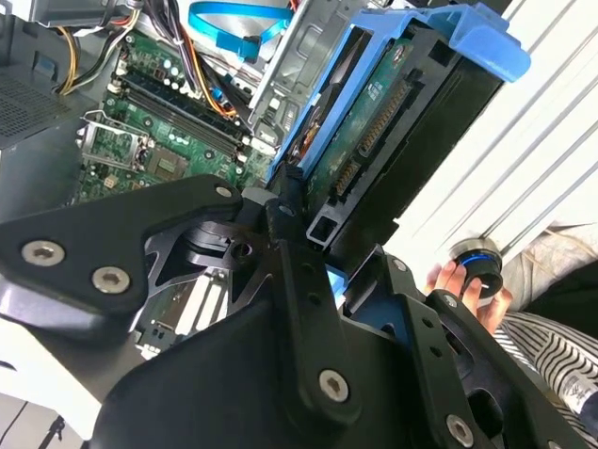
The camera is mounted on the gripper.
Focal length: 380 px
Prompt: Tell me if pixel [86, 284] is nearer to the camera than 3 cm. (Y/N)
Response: N

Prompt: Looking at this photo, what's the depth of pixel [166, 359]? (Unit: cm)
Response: About 6.2 cm

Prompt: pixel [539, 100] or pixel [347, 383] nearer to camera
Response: Pixel [347, 383]

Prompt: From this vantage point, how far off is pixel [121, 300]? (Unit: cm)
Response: About 6.4 cm

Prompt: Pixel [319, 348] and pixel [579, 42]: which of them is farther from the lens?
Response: Pixel [579, 42]

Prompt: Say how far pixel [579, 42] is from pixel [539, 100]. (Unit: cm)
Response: About 6.0 cm

